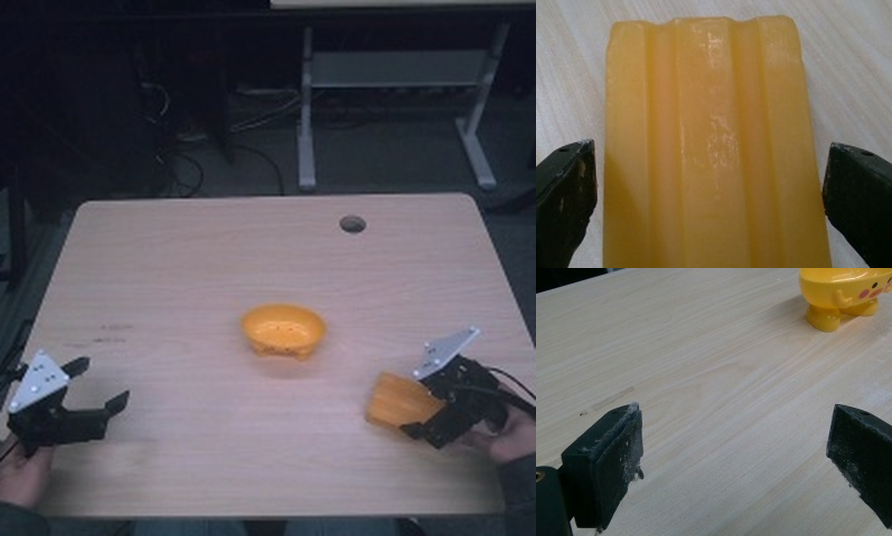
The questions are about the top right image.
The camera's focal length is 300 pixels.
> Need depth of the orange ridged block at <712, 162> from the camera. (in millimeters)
100 mm
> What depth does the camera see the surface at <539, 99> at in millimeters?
127 mm
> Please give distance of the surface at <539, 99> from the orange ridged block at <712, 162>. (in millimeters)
88 mm
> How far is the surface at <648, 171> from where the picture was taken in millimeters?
97 mm
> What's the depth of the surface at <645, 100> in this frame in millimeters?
102 mm
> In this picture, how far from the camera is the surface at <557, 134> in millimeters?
125 mm
